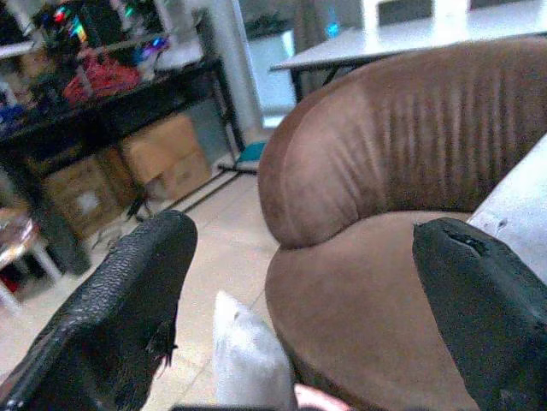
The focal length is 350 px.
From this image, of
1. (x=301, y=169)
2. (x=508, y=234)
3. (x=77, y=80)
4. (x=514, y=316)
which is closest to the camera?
(x=514, y=316)

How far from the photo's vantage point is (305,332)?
65.6 cm

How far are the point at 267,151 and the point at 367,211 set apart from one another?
0.310m

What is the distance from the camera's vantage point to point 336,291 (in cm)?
69.3

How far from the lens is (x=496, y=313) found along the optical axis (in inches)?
2.70

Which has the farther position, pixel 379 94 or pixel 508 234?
pixel 379 94

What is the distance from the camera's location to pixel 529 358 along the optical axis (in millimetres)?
65

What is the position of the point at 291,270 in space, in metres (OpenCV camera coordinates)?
(0.029, 0.149, 0.802)

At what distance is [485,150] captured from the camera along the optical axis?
0.783 metres

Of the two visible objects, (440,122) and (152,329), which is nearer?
(152,329)

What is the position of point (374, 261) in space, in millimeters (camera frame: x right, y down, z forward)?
(204, 120, 741)

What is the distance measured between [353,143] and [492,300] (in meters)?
0.823

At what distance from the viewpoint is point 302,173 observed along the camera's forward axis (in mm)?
803

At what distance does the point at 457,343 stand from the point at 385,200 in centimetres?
86.9

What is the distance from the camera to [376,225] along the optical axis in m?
0.881

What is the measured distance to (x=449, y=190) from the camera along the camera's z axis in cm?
84.4

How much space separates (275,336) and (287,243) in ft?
0.743

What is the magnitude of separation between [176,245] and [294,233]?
0.748 meters

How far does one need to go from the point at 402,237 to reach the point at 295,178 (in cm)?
28.1

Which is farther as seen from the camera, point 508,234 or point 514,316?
point 508,234

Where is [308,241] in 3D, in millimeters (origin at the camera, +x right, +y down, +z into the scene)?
(74, 87, 848)

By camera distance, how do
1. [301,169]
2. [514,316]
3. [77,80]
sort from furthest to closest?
[77,80]
[301,169]
[514,316]

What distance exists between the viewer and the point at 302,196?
804 mm
